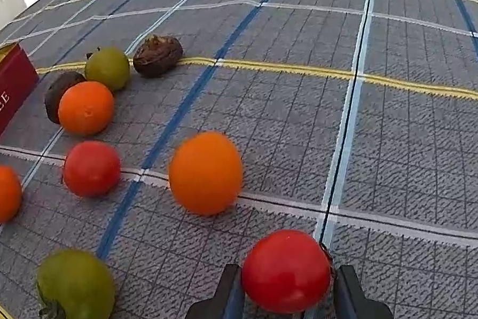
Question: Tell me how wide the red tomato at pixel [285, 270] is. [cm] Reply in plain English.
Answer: Around 3.0 centimetres, I'd say.

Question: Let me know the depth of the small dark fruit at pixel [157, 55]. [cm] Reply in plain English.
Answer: Close to 21.5 centimetres.

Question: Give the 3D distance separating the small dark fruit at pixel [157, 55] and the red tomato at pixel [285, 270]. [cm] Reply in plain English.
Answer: The distance is about 19.2 centimetres.

